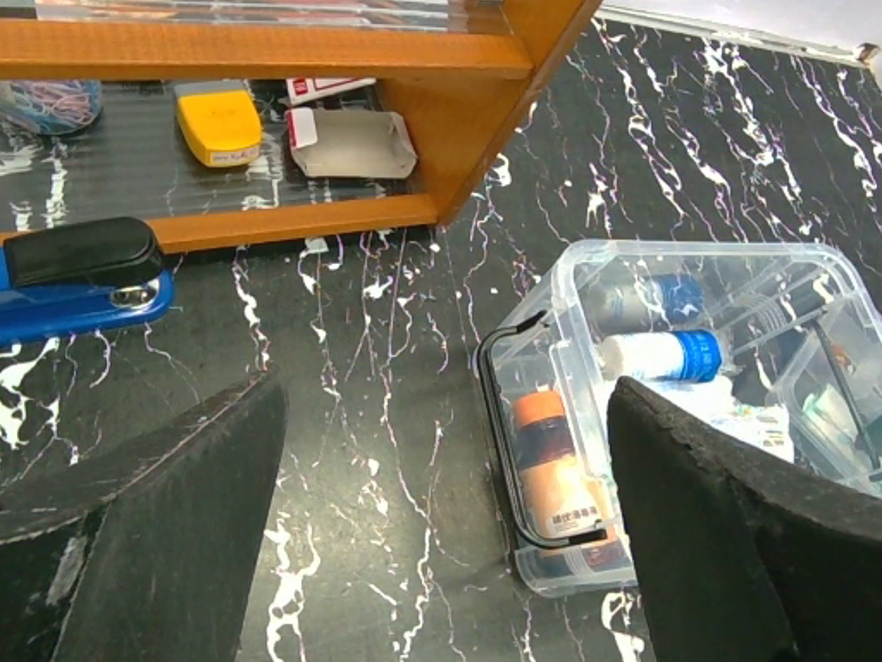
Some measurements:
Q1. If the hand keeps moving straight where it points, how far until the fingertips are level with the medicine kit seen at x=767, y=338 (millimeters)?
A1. about 195 millimeters

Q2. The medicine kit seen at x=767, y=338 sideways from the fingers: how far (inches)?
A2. 8.4 inches to the right

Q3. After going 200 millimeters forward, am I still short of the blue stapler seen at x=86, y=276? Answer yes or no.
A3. no

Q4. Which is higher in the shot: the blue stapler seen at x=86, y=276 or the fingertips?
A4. the blue stapler seen at x=86, y=276

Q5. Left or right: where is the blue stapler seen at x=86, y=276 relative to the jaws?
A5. left

